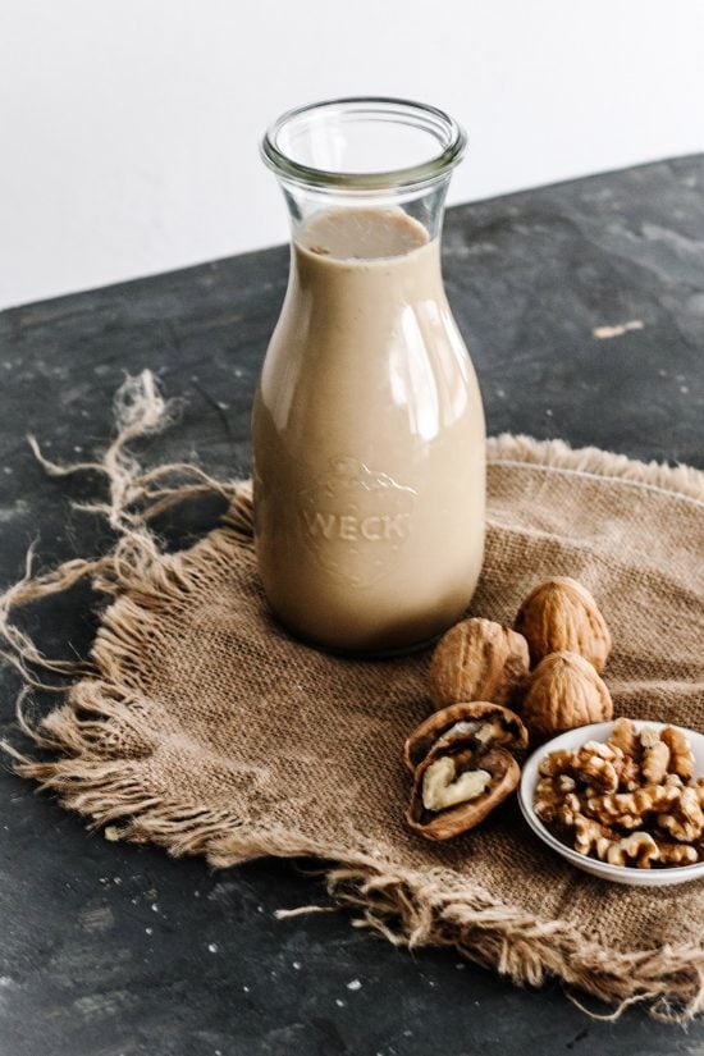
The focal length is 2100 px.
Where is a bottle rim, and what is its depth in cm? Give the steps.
Location: (357, 114)
Opposite edges: (260, 147), (465, 140)
Apparent span = √((465 - 260)² + (147 - 140)²) = 205 px
Real span ≈ 7.0 cm
Depth = focal length · real span / apparent span = 2100 · 7.0 / 205 = 71.7 cm
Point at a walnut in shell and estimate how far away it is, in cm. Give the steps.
Location: (465, 731)
Opposite edges: (403, 745), (520, 721)
Apparent span = √((520 - 403)² + (745 - 721)²) = 119 px
Real span ≈ 4.1 cm
Depth = focal length · real span / apparent span = 2100 · 4.1 / 119 = 72.4 cm
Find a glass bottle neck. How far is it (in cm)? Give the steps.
Location: (368, 210)
Opposite edges: (288, 210), (443, 211)
Apparent span = √((443 - 288)² + (211 - 210)²) = 155 px
Real span ≈ 5.3 cm
Depth = focal length · real span / apparent span = 2100 · 5.3 / 155 = 71.8 cm
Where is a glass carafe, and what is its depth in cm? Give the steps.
Location: (368, 387)
Opposite edges: (364, 99), (371, 652)
Apparent span = √((371 - 364)² + (652 - 99)²) = 553 px
Real span ≈ 19.3 cm
Depth = focal length · real span / apparent span = 2100 · 19.3 / 553 = 73.3 cm
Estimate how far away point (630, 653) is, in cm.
77.4
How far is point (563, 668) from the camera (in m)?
0.718
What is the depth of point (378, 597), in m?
0.752
